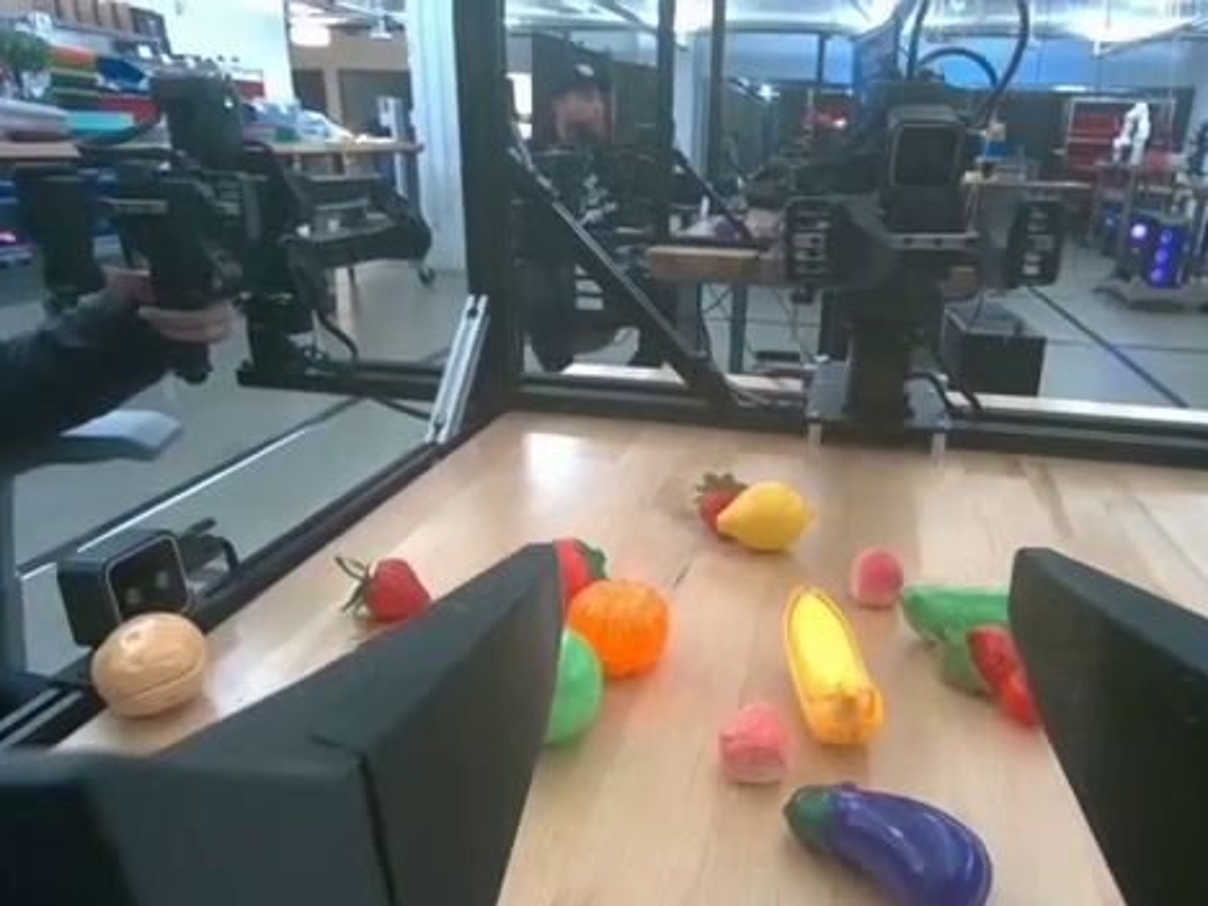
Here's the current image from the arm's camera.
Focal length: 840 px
Width-wise, the yellow lemon near (767, 514) comes in at 5cm.
Of the strawberry near (391, 594) and the yellow lemon near (767, 514), the one with the larger depth is the yellow lemon.
